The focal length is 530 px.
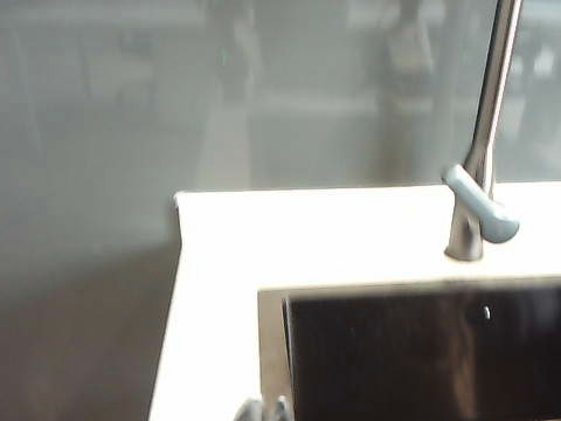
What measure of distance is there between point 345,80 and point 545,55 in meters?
0.234

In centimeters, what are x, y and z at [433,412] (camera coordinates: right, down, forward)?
(17.8, 23.6, 61.3)

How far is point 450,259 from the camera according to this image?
606 mm

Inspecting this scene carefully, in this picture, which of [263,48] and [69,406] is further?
[69,406]

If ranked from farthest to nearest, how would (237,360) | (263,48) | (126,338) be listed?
(126,338) → (263,48) → (237,360)

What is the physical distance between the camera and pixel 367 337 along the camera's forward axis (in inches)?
21.87

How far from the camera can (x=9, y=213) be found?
0.627m

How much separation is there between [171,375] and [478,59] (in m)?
0.462

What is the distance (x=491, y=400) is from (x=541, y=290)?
6.16 inches

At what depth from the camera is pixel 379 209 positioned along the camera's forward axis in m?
0.643

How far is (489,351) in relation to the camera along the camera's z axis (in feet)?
1.899

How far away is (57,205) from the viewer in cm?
62.7

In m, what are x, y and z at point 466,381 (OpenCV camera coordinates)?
(0.213, 0.196, 0.596)

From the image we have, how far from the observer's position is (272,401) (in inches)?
16.20

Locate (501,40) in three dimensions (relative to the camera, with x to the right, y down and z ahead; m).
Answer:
(0.207, -0.159, 0.485)

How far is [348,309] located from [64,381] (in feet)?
1.428

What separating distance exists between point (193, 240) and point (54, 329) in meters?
0.227

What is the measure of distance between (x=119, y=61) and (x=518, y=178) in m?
0.495

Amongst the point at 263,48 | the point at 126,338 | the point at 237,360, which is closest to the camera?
the point at 237,360

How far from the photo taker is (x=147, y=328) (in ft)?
2.353

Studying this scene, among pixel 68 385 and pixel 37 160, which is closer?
pixel 37 160

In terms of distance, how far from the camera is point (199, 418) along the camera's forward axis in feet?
1.325

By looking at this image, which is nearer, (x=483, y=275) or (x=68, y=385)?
(x=483, y=275)
